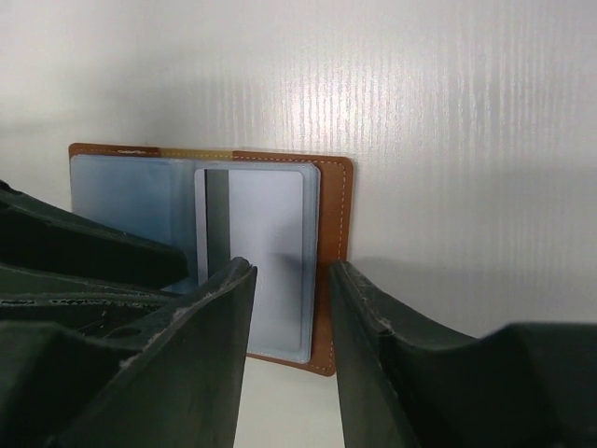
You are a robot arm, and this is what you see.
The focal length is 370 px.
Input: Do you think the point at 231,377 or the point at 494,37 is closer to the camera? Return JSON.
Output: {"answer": "point at 231,377"}
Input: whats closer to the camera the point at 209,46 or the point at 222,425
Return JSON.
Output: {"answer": "point at 222,425"}
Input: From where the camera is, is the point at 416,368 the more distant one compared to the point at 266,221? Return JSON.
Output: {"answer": false}
